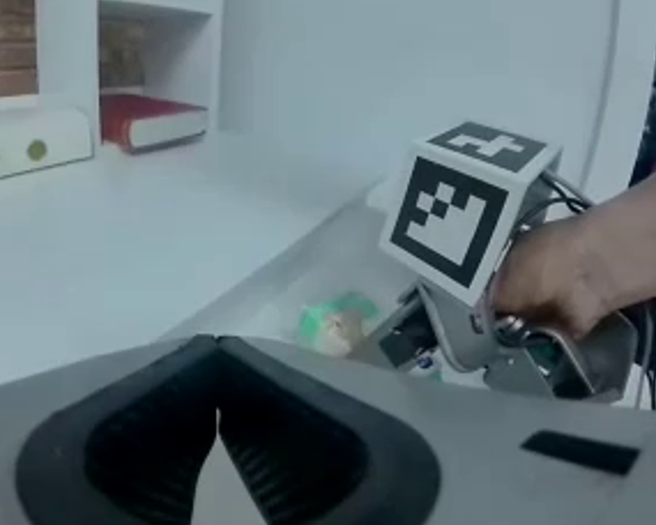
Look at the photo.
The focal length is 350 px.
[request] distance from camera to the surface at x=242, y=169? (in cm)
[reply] Around 48.7 cm.
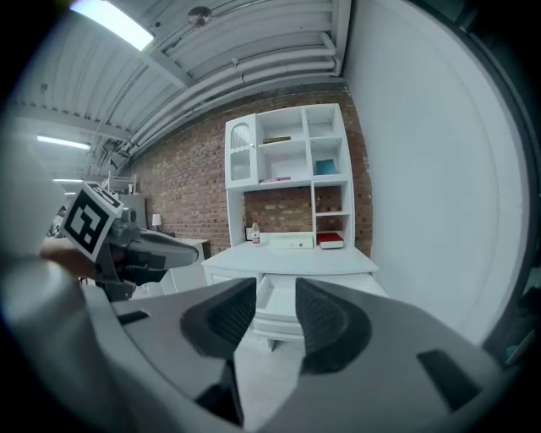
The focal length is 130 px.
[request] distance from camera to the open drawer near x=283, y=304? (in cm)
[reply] Around 53.0 cm.
